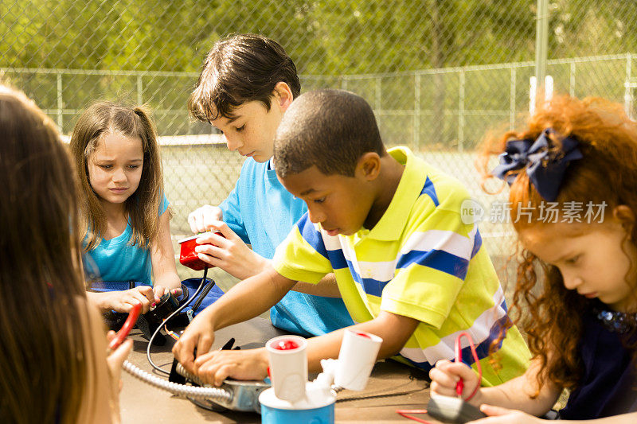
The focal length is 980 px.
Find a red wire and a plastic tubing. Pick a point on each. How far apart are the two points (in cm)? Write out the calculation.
Red wire: at (457, 386), depth ~ 150.4 cm
Plastic tubing: at (178, 387), depth ~ 151.5 cm
Difference across the image ~ 43.0 cm
Depth difference = 151.5 - 150.4 = 1.1 cm
Total distance = sqrt(difference across the image**2 + depth difference**2) = sqrt(43.0**2 + 1.1**2) = 43.0 cm
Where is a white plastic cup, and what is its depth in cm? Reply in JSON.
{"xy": [288, 367], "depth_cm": 133.7}
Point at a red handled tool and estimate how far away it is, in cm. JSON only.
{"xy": [126, 327], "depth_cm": 154.5}
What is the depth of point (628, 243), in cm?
140.6
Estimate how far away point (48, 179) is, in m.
1.264
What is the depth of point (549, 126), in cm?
143.7
